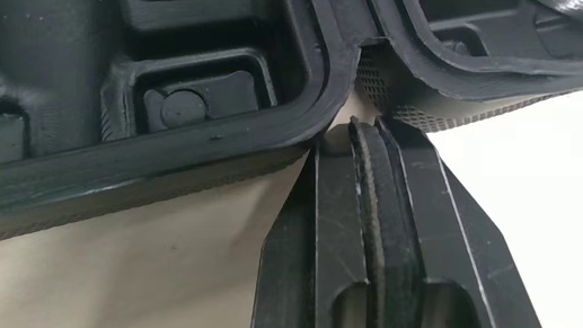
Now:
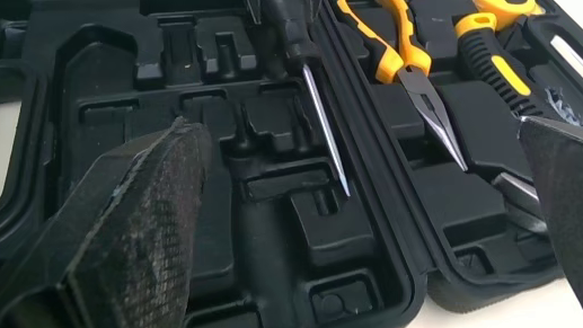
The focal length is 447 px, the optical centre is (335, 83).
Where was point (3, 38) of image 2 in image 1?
out of view
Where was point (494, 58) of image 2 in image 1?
out of view
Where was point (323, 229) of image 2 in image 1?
out of view
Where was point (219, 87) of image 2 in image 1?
out of view
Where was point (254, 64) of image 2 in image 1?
out of view
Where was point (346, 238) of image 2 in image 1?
out of view
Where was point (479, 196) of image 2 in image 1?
out of view
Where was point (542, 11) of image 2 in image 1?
out of view
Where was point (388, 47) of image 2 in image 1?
out of view
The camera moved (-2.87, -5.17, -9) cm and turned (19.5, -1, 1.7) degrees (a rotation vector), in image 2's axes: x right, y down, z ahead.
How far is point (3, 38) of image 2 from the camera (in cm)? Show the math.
Same point in image 1: out of view, so can't triangulate
Depth: about 24.4 cm
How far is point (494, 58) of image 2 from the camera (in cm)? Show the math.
Same point in image 1: out of view, so can't triangulate
Depth: about 26.9 cm
